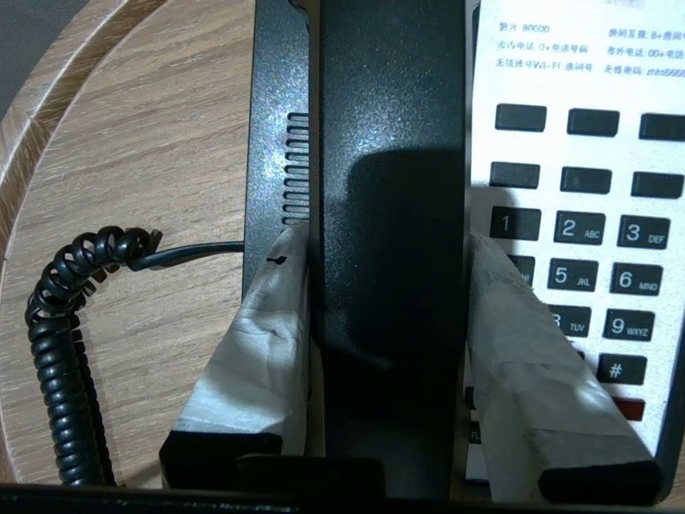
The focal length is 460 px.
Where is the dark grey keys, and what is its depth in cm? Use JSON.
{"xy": [572, 274], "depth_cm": 14.4}
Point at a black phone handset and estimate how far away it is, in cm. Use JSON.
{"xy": [389, 179], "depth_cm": 11.3}
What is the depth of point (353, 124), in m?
0.112
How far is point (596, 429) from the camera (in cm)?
7.3
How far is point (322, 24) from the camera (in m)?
0.111
